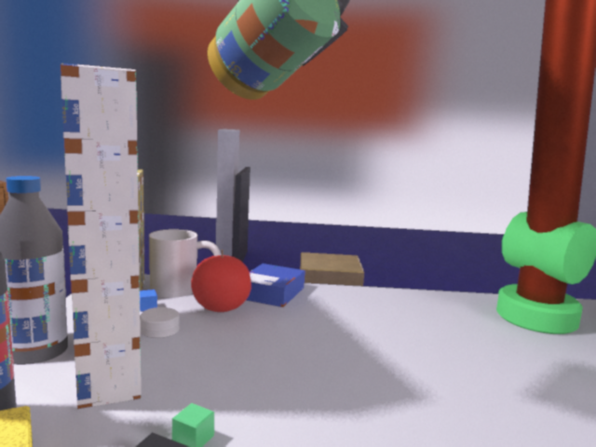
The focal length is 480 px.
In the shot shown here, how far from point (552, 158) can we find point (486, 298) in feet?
0.83

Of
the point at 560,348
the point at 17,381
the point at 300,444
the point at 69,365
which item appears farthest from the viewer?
the point at 560,348

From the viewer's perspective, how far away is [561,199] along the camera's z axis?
612mm

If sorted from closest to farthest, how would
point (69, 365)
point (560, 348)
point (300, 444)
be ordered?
1. point (300, 444)
2. point (69, 365)
3. point (560, 348)

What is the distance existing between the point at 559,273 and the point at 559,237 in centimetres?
4.7

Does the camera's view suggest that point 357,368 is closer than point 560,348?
Yes

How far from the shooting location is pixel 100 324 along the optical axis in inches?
16.21

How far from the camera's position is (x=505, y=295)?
0.67 m

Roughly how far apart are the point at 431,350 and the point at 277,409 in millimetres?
223

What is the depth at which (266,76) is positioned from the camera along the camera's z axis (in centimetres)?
37.1

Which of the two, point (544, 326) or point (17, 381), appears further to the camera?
point (544, 326)

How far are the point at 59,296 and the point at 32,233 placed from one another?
7.5 cm

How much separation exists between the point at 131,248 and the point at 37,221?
5.36 inches

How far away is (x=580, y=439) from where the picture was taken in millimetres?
420

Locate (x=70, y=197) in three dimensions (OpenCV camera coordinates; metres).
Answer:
(-0.182, -0.021, 0.381)

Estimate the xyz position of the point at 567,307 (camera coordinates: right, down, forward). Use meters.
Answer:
(0.362, 0.113, 0.638)

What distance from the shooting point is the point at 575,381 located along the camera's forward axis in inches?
20.37

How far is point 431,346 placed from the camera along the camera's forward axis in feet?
1.90

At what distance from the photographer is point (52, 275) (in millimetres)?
488

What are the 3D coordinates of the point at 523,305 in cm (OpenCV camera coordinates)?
(30.5, 11.1, 64.3)

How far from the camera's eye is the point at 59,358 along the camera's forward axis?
1.650ft

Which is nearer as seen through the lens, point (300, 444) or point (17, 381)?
point (300, 444)

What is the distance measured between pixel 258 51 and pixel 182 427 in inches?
11.67
